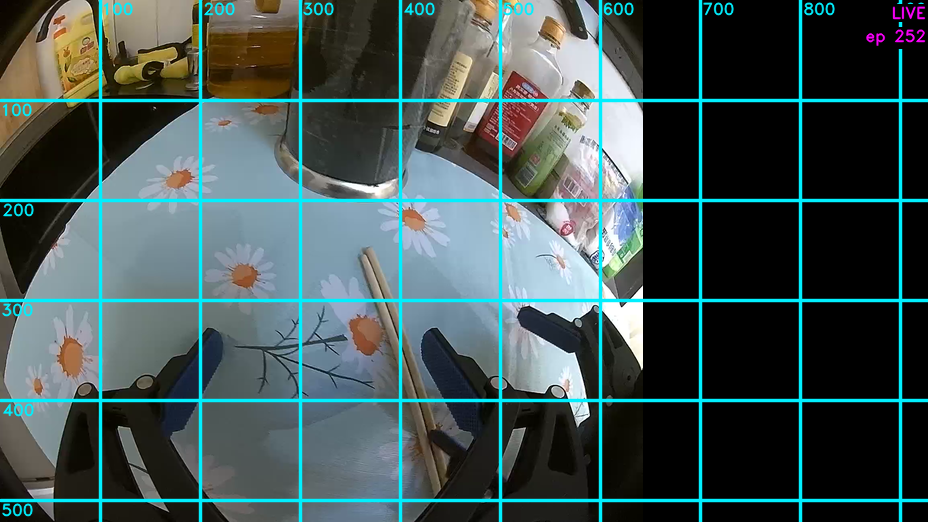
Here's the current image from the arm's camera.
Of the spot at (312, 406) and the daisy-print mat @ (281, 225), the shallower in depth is the spot at (312, 406).
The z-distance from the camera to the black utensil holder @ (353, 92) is 5 inches.
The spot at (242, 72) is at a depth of 8 inches.
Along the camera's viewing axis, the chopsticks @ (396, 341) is 5 inches out.
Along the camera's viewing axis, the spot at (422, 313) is 6 inches out.
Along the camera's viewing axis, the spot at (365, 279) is 6 inches out.
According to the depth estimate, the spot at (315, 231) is 6 inches from the camera.
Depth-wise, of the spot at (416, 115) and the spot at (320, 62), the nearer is the spot at (320, 62).
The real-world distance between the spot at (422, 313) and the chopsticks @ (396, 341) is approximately 1 inch.
